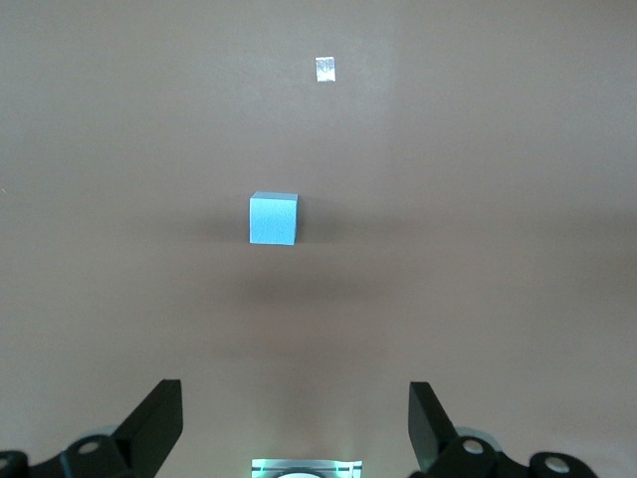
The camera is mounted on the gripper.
So how far away from us is pixel 347,271 in this picture?
1. 59.3 cm 2. 34.0 cm
1
At what distance from the camera does pixel 242,401 appear?
1. 65.7 cm 2. 36.3 cm
1
I'm wondering how far pixel 73,317 is from pixel 32,116.
1. 30.0 cm 2. 62.7 cm 3. 14.3 cm
1
Would you say pixel 73,317 sits under 80 cm away from the camera?
1. Yes 2. No
1
Which lies at a shorter distance from the camera: pixel 521,44 or pixel 297,349?
1. pixel 521,44 2. pixel 297,349
1
From this vantage point, how far off is pixel 575,112?
1. 98.3 cm 2. 336.3 cm 3. 53.2 cm 4. 181.8 cm
3
Work out how far pixel 242,401 is from pixel 575,112.
1. 37.9 cm 2. 67.9 cm
2
From the camera, how far is pixel 32,116?
1. 77.0 cm 2. 51.1 cm 3. 116.0 cm
2
